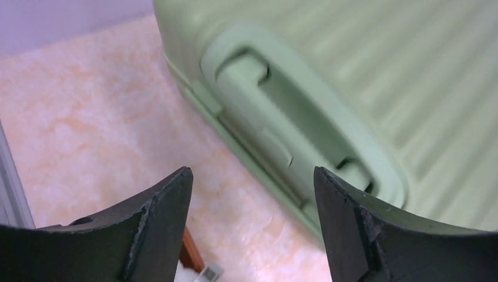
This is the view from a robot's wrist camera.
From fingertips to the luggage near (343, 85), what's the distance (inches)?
4.9 inches
